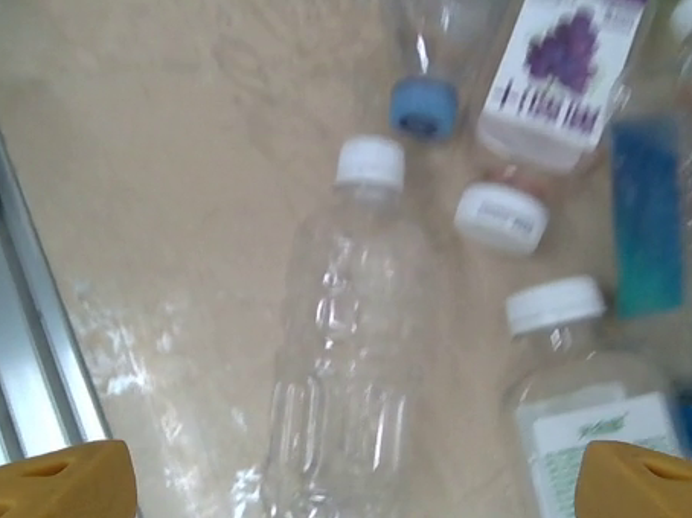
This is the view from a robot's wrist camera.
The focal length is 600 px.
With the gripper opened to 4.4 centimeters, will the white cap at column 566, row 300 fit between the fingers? yes
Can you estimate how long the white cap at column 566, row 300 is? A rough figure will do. ~4 centimeters
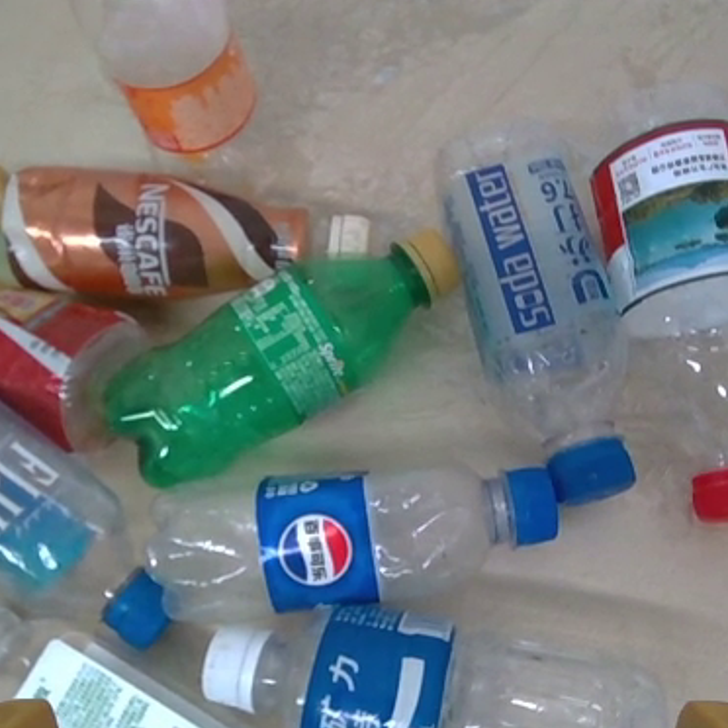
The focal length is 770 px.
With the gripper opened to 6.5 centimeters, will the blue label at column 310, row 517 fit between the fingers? yes
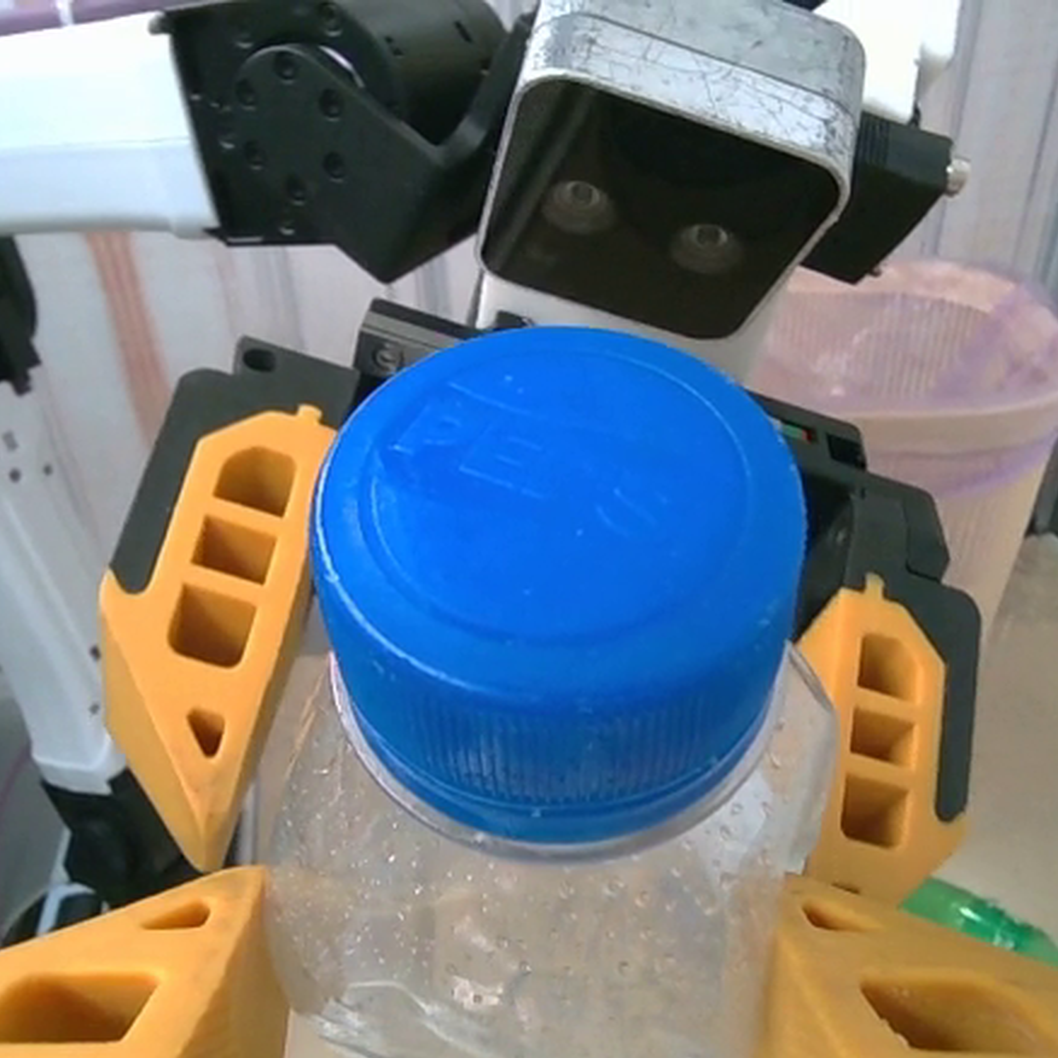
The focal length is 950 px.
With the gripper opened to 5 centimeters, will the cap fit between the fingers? yes
